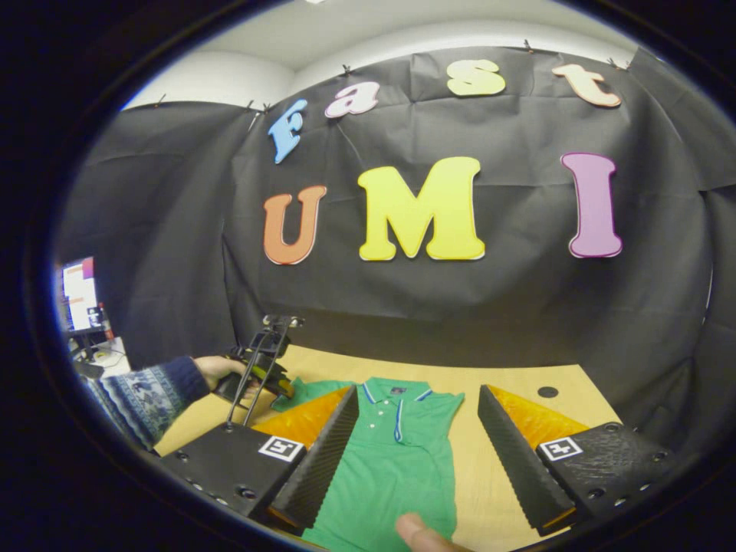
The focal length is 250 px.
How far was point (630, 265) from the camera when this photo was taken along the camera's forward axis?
0.350 metres

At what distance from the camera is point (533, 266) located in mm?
495

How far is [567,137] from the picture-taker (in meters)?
0.391

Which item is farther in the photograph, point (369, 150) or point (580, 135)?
point (369, 150)

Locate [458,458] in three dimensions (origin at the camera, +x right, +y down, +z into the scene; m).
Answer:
(0.130, 0.351, 0.285)

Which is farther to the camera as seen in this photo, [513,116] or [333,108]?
[333,108]

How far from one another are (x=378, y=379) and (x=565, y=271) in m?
0.580

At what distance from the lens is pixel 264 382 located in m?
0.400

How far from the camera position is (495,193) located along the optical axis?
0.520 m

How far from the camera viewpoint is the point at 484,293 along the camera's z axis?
56.1cm

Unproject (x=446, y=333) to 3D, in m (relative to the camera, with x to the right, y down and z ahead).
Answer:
(0.209, 0.177, 0.627)

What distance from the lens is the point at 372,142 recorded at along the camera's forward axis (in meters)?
0.667

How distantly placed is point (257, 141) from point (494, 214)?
3.533 feet

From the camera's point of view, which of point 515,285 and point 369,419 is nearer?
point 369,419

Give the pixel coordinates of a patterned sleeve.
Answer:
(145, 399)

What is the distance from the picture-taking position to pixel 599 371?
0.418 metres

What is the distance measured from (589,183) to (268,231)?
103.6 cm

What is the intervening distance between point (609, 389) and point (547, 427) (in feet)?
2.574

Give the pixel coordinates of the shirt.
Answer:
(395, 468)
